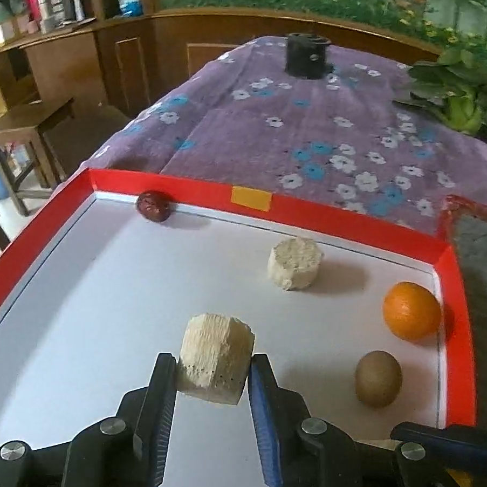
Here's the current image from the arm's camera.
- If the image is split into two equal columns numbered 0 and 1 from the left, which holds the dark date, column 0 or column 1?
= column 0
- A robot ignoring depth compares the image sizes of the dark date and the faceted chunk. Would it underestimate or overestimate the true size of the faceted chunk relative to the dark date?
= overestimate
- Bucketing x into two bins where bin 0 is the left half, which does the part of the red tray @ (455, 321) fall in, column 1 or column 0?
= column 1
